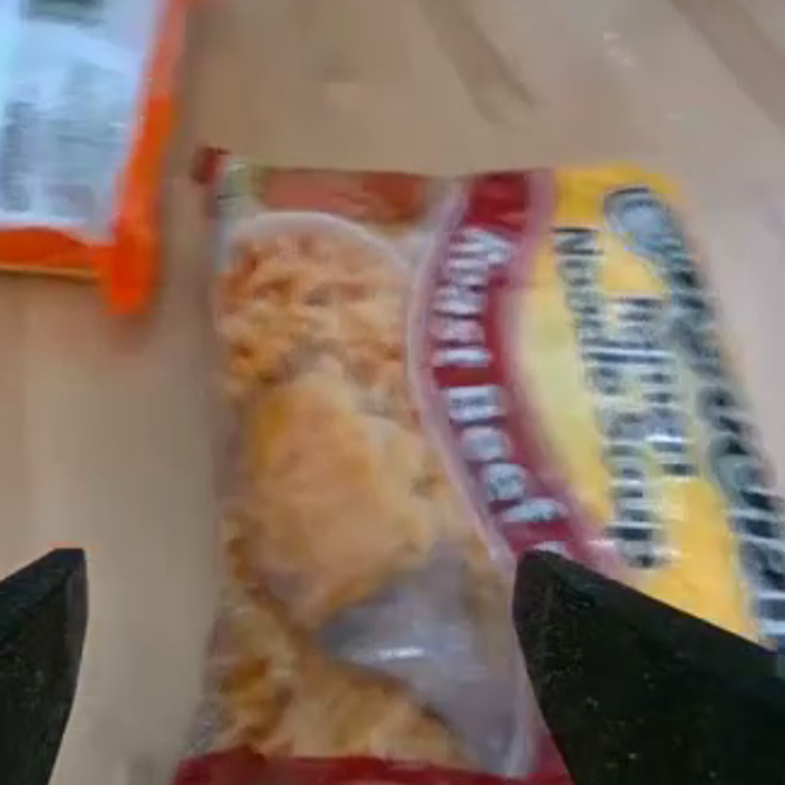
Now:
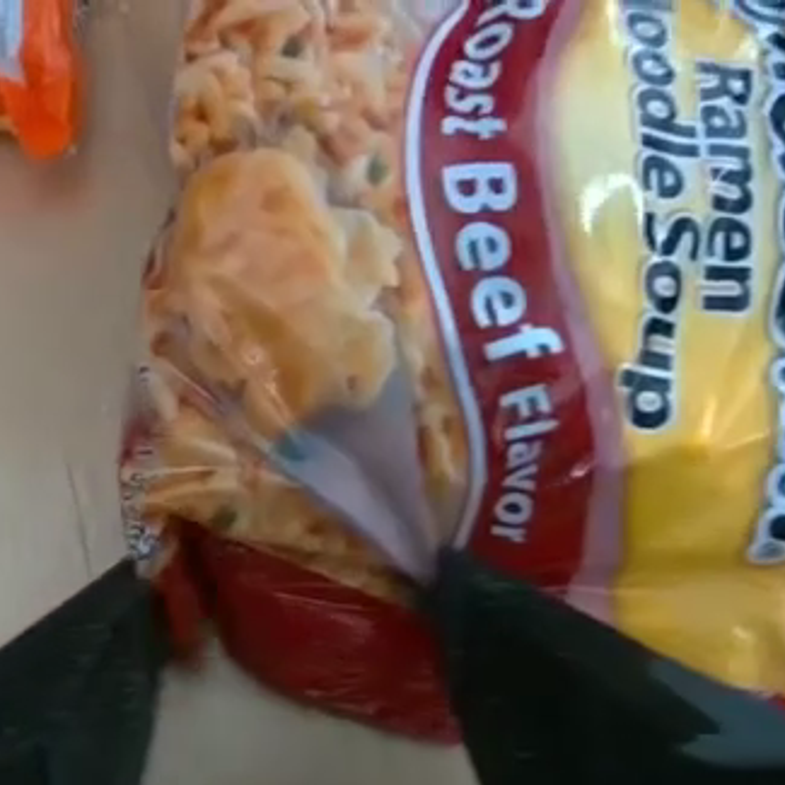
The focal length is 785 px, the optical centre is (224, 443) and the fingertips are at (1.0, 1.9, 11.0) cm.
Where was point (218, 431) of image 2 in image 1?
[279, 624]
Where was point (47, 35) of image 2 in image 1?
[133, 215]
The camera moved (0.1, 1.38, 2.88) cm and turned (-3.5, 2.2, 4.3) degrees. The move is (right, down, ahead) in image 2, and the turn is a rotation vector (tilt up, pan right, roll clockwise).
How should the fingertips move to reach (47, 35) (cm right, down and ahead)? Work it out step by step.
Match in image 1: (133, 215)
Lens distortion: small
Without the rotation = (133, 215) rotated by (3.5, -2.2, -4.3) degrees = (81, 169)
Parallax in y = 169 − 35 = 134 px
Pixels from centre = 169 − 443 = -274 px
Depth = (focal length × move down − pixels from centre × move ahead) / parallax = (785 × 1.38 − (-274) × 2.88) / 134 = (1083.3 − (-789.12)) / 134 = 1872.42 / 134 = 14.0 cm
Right of the camera = (x − centre x) × depth / focal length = (47 − 224) × 14.0 / 785 = -3.2 cm
Down from the camera = (y − centre y) × depth / focal length = (35 − 443) × 14.0 / 785 = -7.3 cm
Offset = (right, down, depth) − fingertips = (-3.2, -7.3, 14.0) − (1.0, 1.9, 11.0) = (-4.2, -9.2, 3.0) cm
Between the fingers? no
